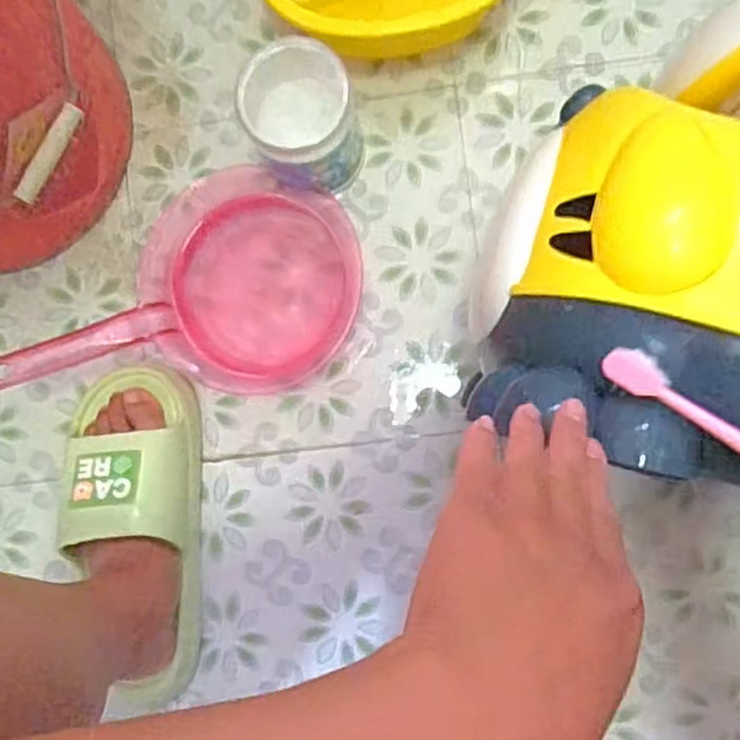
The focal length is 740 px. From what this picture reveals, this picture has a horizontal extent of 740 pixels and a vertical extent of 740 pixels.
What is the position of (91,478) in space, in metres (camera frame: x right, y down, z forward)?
(-0.214, 0.084, 0.570)

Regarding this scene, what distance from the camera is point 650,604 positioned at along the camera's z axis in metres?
0.594

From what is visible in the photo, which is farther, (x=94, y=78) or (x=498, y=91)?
(x=498, y=91)

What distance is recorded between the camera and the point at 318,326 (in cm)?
63.0

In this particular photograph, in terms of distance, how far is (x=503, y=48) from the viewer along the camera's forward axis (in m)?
0.643

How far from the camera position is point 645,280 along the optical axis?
33.4 cm

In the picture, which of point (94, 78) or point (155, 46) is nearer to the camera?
point (94, 78)

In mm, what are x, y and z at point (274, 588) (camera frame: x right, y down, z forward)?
(-81, 186, 632)

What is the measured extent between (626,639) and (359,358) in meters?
0.417

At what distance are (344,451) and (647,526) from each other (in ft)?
0.833

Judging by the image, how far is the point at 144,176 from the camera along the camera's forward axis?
65.7 cm

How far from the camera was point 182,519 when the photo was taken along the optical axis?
23.40 inches

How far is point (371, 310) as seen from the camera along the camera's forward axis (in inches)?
24.97

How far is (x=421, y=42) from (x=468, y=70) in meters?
0.048

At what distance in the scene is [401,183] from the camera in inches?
25.39

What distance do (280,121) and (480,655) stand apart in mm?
437

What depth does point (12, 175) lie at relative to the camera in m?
0.507

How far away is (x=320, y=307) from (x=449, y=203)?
14.3 centimetres

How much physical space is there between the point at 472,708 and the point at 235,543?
467mm

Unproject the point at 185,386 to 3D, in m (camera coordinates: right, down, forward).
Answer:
(-0.156, 0.014, 0.626)
